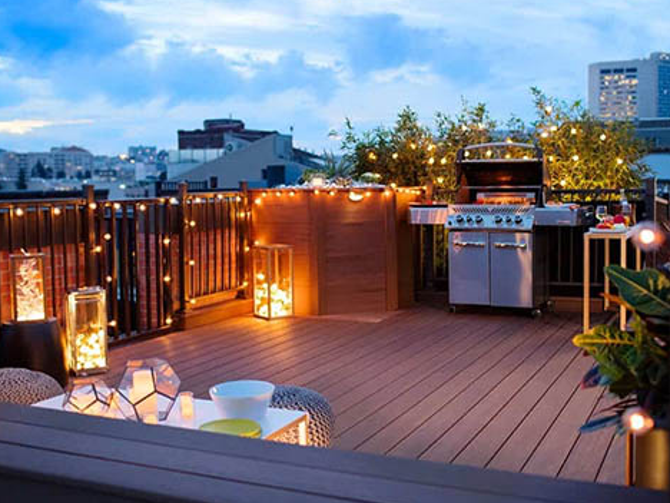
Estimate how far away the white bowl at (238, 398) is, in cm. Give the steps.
Opposite edges: (208, 393), (271, 402)
Actual size ~ 22.9 cm
Size in pixels = sqrt((271 - 208)**2 + (402 - 393)**2) = 64 px
Focal length ~ 770 px
Distance = focal length * actual size / size in pixels = 770 * 22.9 / 64 = 275.5 cm
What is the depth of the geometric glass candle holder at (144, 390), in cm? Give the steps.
Opposite edges: (148, 358), (148, 422)
Actual size ~ 24.3 cm
Size in pixels = 422 - 358 = 64 px
Distance = focal length * actual size / size in pixels = 770 * 24.3 / 64 = 292.4 cm
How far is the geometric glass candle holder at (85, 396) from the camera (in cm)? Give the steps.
Opposite edges: (64, 399), (113, 398)
Actual size ~ 18.6 cm
Size in pixels = sqrt((113 - 64)**2 + (399 - 398)**2) = 49 px
Distance = focal length * actual size / size in pixels = 770 * 18.6 / 49 = 292.3 cm
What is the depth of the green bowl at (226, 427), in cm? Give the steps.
Opposite edges: (200, 425), (261, 433)
Actual size ~ 21.2 cm
Size in pixels = sqrt((261 - 200)**2 + (433 - 425)**2) = 62 px
Distance = focal length * actual size / size in pixels = 770 * 21.2 / 62 = 263.3 cm
